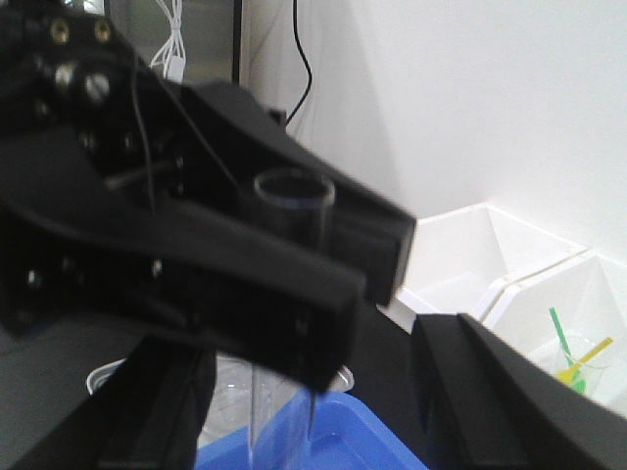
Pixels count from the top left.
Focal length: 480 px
1. Quick check: how far is the spot at pixel 604,52 from the spot at pixel 320,125, in cm? Leave out the unit.
54.1
2. i need the depth for the spot at pixel 604,52
I need it in cm. Leave out the unit.
56.6
3. The spot at pixel 320,125 and the spot at pixel 196,303: which one is nearer to the camera?
spot at pixel 196,303
